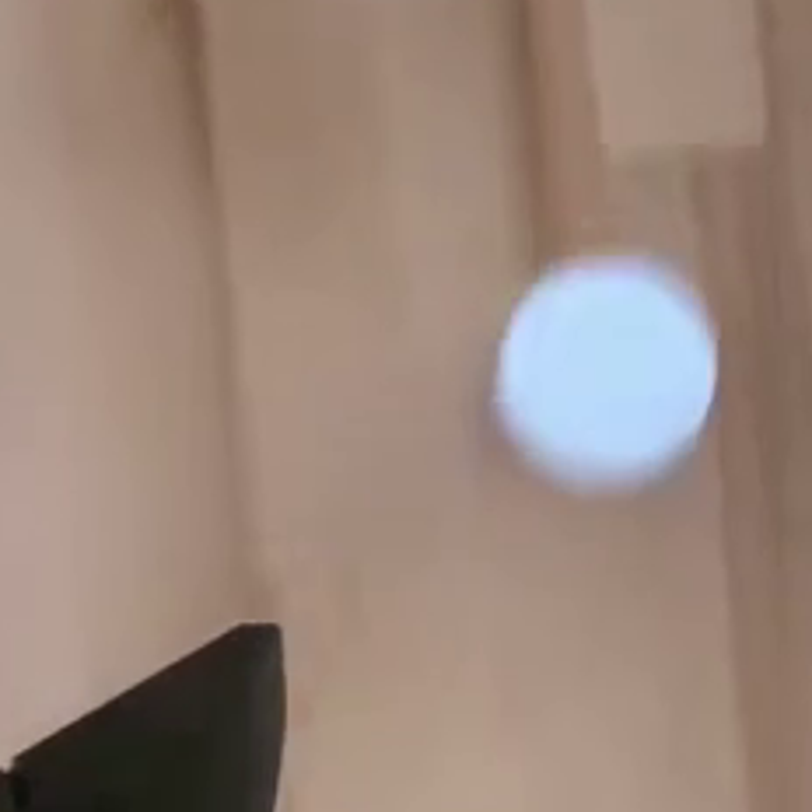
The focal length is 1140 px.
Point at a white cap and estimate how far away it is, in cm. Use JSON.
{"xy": [610, 341], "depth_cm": 19.0}
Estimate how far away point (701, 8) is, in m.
0.272
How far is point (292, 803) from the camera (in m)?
0.266
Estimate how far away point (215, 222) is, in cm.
26.8
